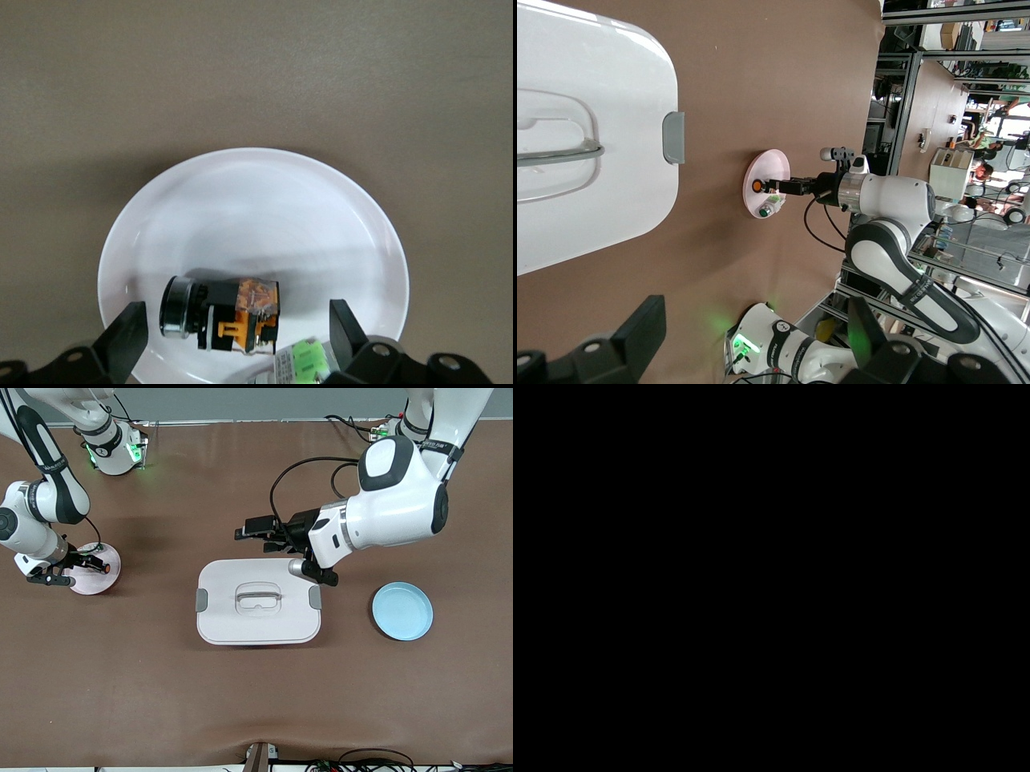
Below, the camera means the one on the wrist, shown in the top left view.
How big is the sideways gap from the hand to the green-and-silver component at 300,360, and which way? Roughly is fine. Right: 0.04 meters
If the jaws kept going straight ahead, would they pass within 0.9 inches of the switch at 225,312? Yes
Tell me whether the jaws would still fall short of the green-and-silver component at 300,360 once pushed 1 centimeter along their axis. Yes
